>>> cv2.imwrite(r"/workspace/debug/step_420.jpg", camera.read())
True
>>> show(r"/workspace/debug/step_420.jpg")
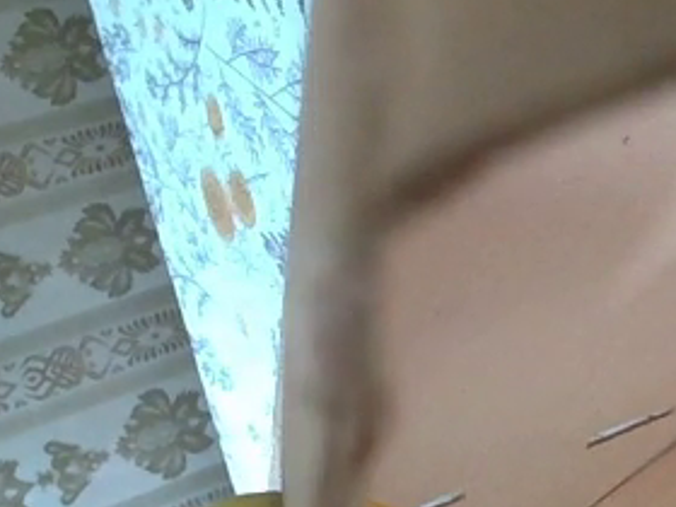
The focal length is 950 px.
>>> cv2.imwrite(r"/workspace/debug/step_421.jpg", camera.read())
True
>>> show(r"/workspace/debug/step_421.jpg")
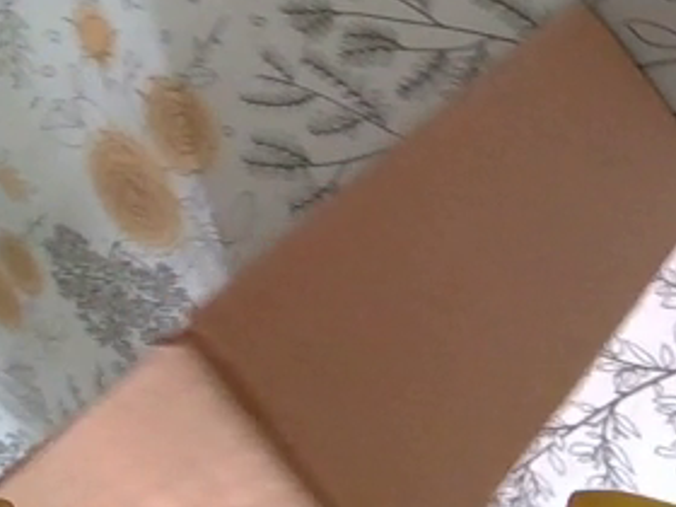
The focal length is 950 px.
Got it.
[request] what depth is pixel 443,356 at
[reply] 121 millimeters
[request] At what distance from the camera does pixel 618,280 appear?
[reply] 145 millimeters
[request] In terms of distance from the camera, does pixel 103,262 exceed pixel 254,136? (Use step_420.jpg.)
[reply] Yes
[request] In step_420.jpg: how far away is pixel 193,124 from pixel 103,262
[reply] 238 millimeters
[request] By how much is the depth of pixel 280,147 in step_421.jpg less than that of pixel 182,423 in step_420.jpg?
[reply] 455 millimeters
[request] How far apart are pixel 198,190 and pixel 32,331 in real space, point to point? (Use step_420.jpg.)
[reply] 232 millimeters
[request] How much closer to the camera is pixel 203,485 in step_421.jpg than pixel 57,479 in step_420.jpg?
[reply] 541 millimeters
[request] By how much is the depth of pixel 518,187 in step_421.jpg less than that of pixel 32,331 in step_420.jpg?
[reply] 507 millimeters
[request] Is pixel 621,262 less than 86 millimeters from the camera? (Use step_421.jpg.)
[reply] No
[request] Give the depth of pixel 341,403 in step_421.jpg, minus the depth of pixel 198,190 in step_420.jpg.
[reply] -371 millimeters
